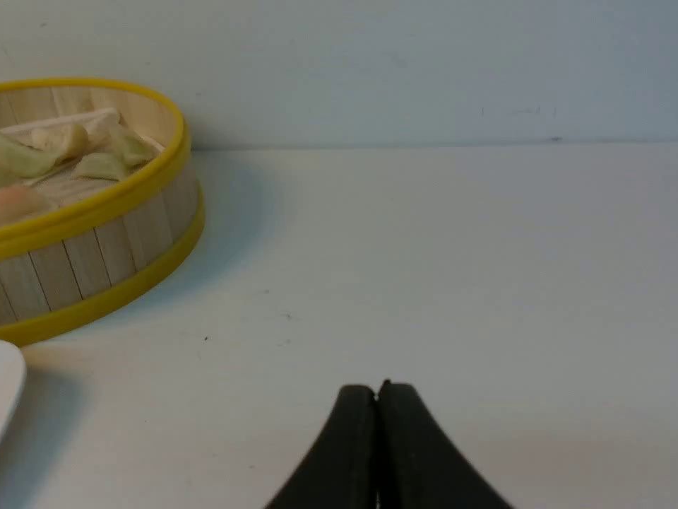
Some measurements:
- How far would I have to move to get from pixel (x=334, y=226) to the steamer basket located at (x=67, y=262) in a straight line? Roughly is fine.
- Roughly 18 cm
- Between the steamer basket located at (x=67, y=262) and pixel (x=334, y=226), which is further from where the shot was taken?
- Pixel (x=334, y=226)
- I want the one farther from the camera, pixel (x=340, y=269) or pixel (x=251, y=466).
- Pixel (x=340, y=269)
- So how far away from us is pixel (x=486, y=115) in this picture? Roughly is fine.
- Roughly 55 cm
